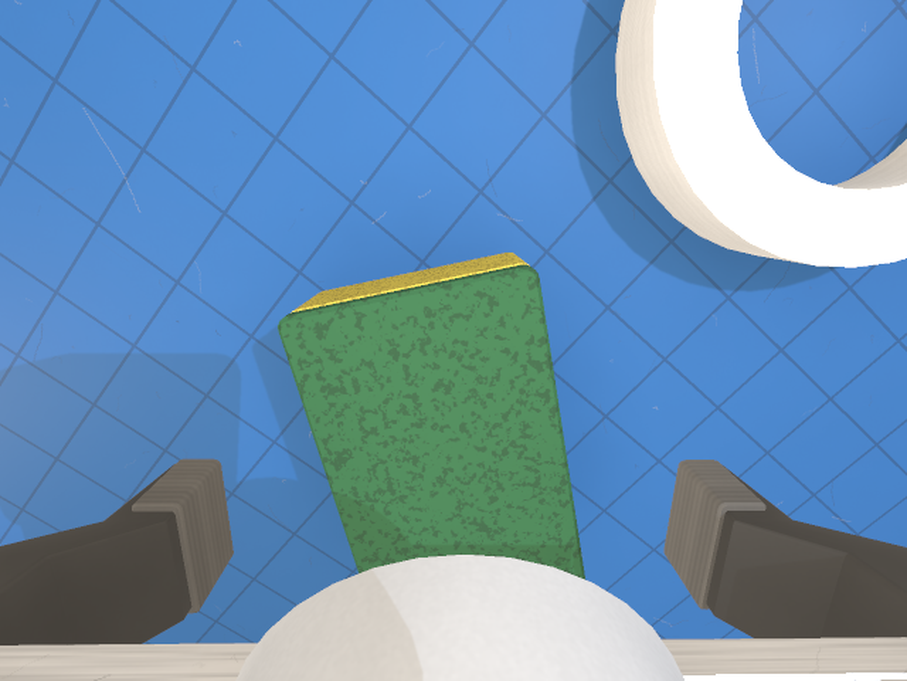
the roll of tape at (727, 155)/the sponge closer to jaws - The sponge
TCP centering move for the spot at (417, 158) - 9 mm to the left / 81 mm up
lateral move to align with the spot at (848, 466) - 144 mm to the right
range to the spot at (162, 58) from gripper tips - 142 mm
the spot at (848, 466) forward offset from fingertips along the approach axis - 50 mm
forward fingertip travel left to the spot at (417, 158) - 51 mm
